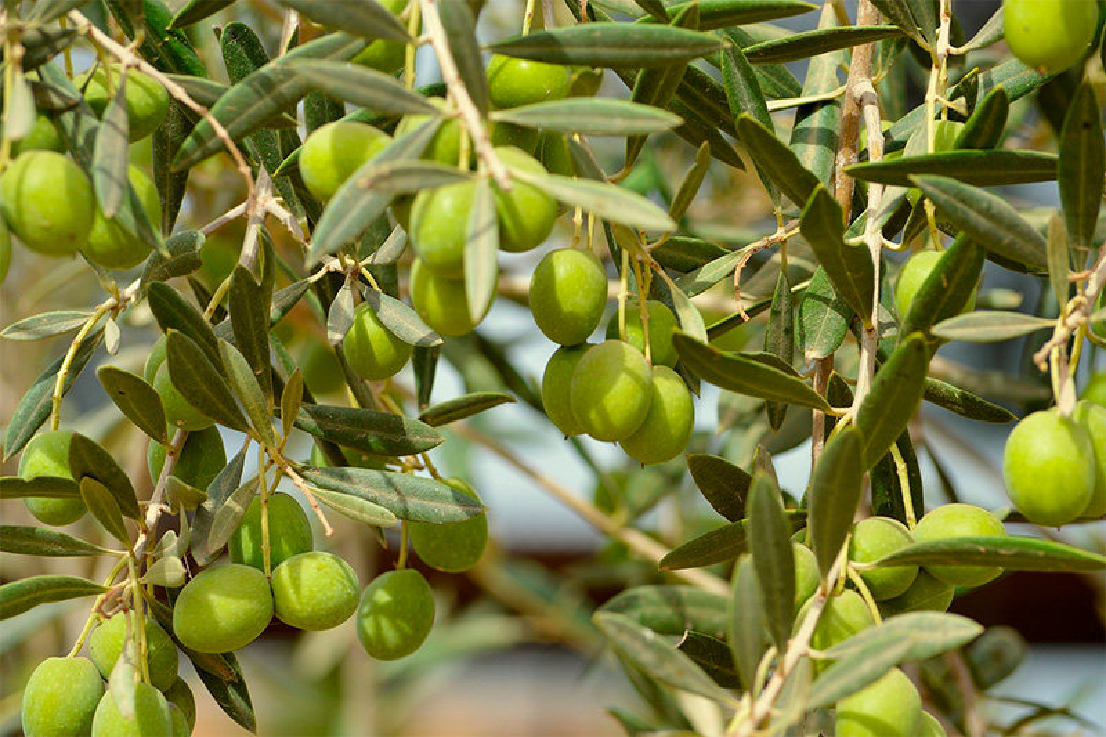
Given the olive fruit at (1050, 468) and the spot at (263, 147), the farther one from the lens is the spot at (263, 147).
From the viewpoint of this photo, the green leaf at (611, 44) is 34.2 cm away.
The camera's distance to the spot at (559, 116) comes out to 32.9 cm.
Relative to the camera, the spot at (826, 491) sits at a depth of 33.3 cm.
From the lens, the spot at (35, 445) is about 39.7 cm away.
